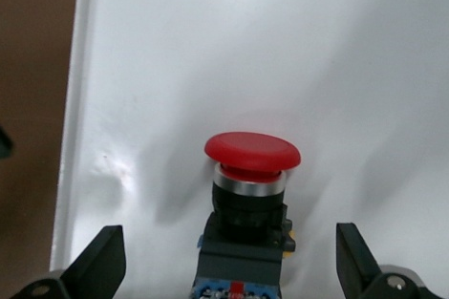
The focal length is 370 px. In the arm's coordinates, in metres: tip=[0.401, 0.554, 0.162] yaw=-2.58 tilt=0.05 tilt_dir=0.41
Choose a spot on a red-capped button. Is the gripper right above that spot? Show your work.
Red-capped button: at (253, 157)
Going straight down, the gripper lands at: (236, 200)
Offset right in the picture ≈ 0.009 m
Offset up in the picture ≈ 0.022 m
Picture right, in the arm's axes = (cos(yaw), sin(yaw)) = (cos(-2.58), sin(-2.58)) = (-0.846, -0.533)
Picture up, in the arm's axes = (-sin(yaw), cos(yaw)) = (0.533, -0.846)
Move = offset right × picture right + offset up × picture up = 0.009 × (-0.846, -0.533) + 0.022 × (0.533, -0.846) = (0.004, -0.023) m
Target = tip + move = (0.401, 0.554) + (0.004, -0.023) = (0.405, 0.531) m
Distance to move = √(0.004² + (-0.023)²) = 0.023 m
Lined up (within 0.02 m)? 0.023 ≥ 0.02, so no
